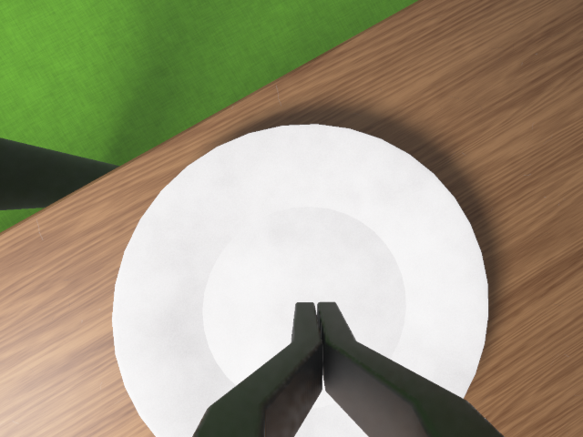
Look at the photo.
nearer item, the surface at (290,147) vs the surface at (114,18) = the surface at (290,147)
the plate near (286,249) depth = 260 millimetres
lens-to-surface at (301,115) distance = 260 millimetres
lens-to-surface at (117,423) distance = 257 millimetres
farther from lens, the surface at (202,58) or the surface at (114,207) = the surface at (202,58)
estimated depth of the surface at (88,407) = 254 millimetres
